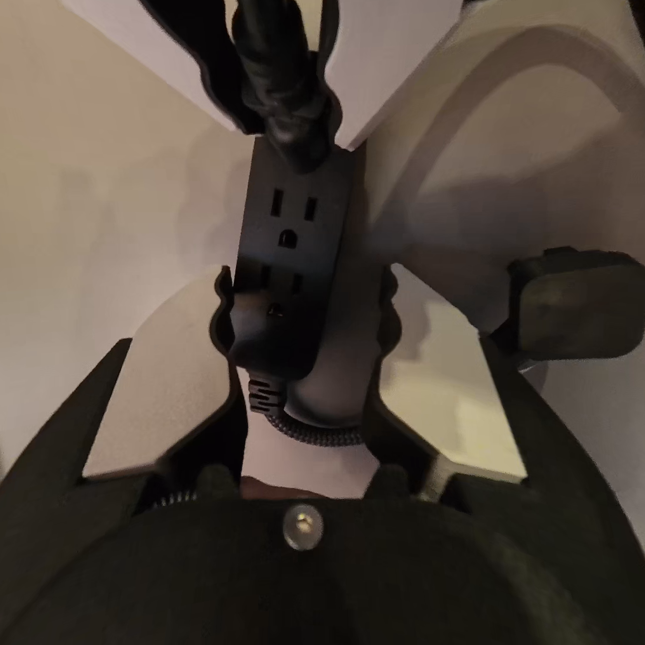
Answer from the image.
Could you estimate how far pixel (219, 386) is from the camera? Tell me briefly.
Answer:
7.6 cm, roughly.
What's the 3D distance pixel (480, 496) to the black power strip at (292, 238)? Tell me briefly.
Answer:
They're about 9.9 cm apart.
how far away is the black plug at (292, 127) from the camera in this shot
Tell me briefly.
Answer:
The black plug at (292, 127) sits about 8.6 cm away.
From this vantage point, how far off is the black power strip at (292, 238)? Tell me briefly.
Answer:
I'd estimate 12.6 cm.
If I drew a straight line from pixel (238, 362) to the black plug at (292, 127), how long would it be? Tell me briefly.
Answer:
~9.2 cm
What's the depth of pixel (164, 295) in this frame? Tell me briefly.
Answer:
Its depth is about 15.9 cm.
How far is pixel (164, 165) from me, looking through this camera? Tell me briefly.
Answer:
Looks like 14.1 cm.
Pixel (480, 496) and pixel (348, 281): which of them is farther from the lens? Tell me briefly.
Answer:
Pixel (348, 281) is deeper.
